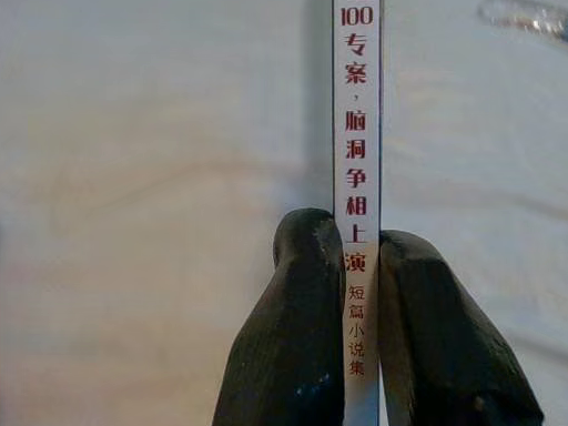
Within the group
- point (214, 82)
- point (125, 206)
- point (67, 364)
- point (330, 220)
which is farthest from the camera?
point (214, 82)

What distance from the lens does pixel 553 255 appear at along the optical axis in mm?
312

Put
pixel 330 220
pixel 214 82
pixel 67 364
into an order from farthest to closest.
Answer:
pixel 214 82 → pixel 67 364 → pixel 330 220

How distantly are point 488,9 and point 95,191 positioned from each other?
49.7cm

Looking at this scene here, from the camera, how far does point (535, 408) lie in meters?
0.058

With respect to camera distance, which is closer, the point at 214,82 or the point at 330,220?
the point at 330,220

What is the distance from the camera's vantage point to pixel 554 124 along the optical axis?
407 mm

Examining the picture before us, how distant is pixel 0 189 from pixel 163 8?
0.276 meters

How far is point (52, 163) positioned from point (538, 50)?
1.638ft

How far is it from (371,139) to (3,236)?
0.290 metres

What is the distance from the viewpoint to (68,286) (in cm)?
28.0

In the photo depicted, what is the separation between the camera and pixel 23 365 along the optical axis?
0.250m

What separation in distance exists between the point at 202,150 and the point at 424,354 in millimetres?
320

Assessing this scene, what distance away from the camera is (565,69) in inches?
18.39

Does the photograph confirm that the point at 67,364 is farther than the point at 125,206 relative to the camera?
No

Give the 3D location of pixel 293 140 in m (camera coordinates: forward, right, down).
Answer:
(0.374, 0.008, -0.060)

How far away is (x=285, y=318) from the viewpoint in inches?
2.53

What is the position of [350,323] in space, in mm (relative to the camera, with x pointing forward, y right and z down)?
(93, 14, 23)

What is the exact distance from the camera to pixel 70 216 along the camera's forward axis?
1.029ft

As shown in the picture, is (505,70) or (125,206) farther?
(505,70)

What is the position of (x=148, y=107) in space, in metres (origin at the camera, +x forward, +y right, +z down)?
(0.393, -0.115, -0.090)

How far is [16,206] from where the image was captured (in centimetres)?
31.7

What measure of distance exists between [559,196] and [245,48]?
1.053 feet
